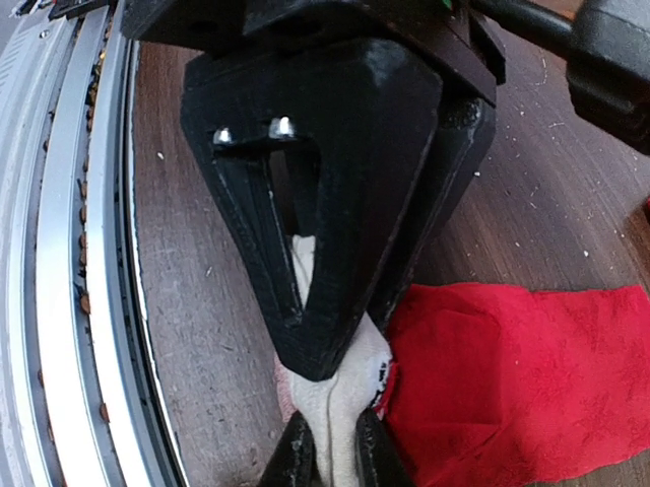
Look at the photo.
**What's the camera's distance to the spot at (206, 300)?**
Looks like 11.9 cm.

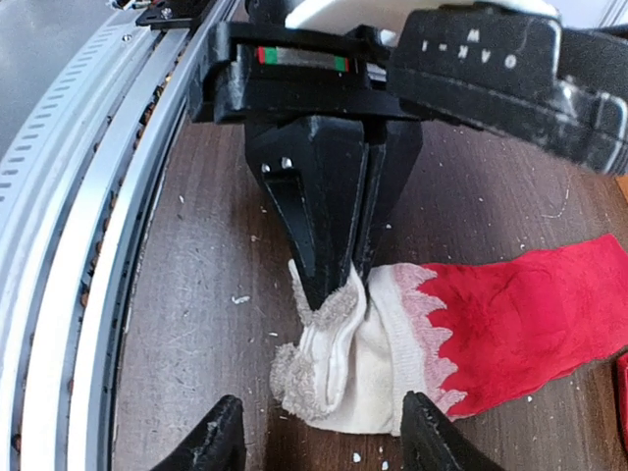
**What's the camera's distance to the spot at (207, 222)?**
Looks like 16.2 cm.

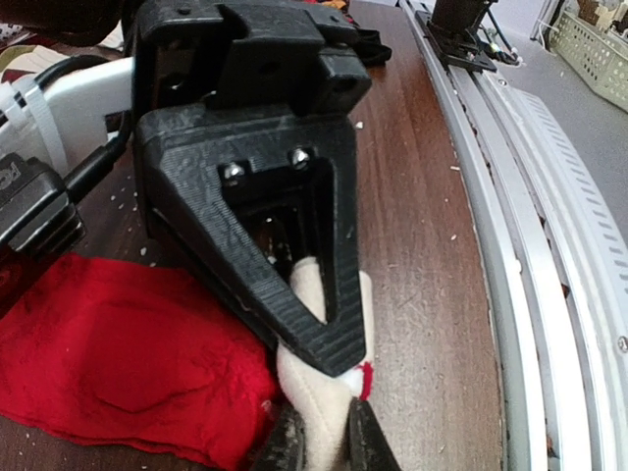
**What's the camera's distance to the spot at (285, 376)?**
Looks like 8.7 cm.

